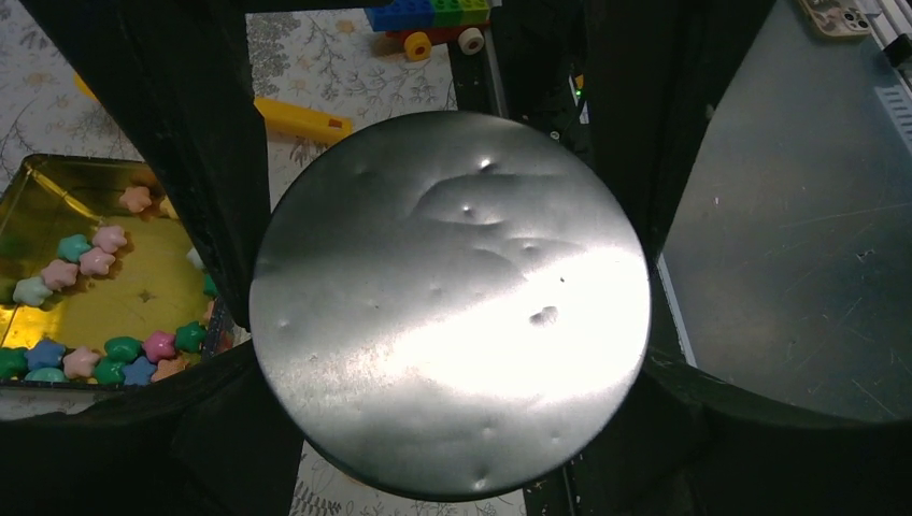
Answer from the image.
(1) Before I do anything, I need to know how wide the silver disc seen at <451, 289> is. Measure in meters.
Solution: 0.079 m or so.
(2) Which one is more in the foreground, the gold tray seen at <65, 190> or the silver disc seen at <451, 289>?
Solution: The silver disc, it seems.
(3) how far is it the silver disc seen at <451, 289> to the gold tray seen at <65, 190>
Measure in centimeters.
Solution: I'd say 43.9 cm.
